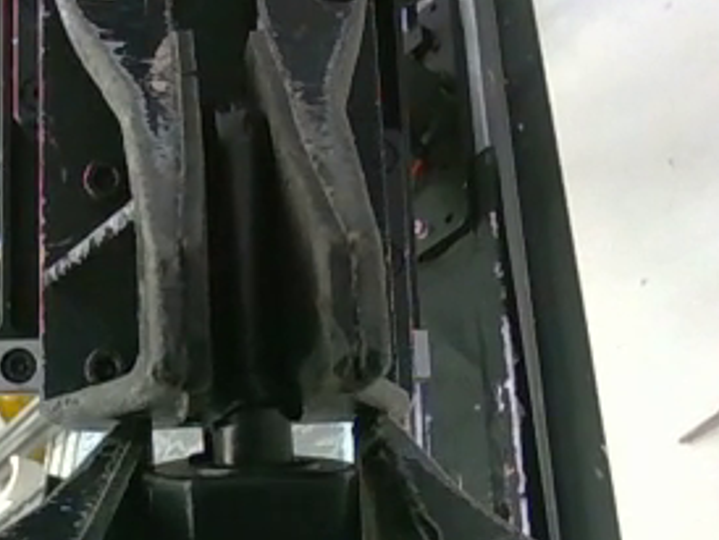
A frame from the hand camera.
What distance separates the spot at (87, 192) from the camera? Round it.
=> 0.15m
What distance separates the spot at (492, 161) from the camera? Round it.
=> 0.58m
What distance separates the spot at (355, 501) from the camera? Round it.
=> 0.11m
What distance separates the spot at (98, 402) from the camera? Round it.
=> 0.14m
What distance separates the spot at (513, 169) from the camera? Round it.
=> 0.57m
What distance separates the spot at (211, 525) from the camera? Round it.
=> 0.10m
